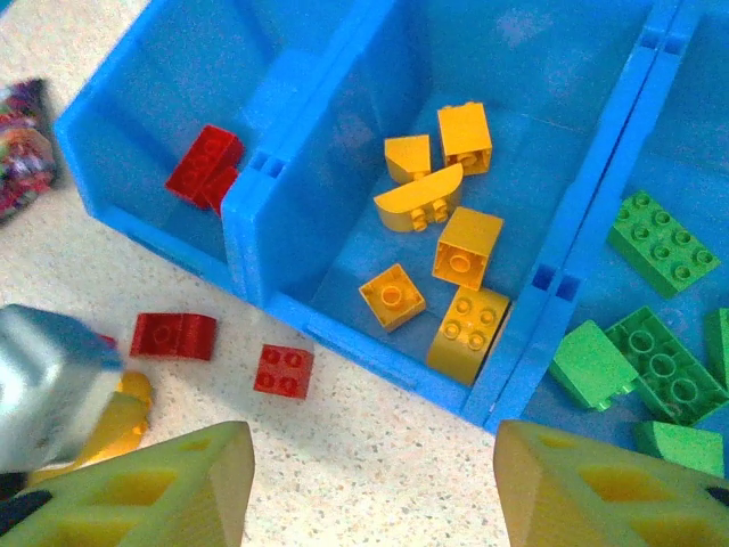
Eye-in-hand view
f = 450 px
Where does the green brick near (666, 255) sit laterally compared with the fingertips? No need to be exact.
Approximately 0.18 metres right.
If the gripper were to line up with the yellow brick near (391, 295), would it shift left or right?
Right, as far as I can tell.
What's the along-axis gap between the gripper tips and the green brick near (666, 255)? No need to be exact.
0.18 metres more.
From the fingertips, how far forward (along the gripper axis) is the yellow brick near (391, 295)? No need to be exact.
Something like 0.19 metres.
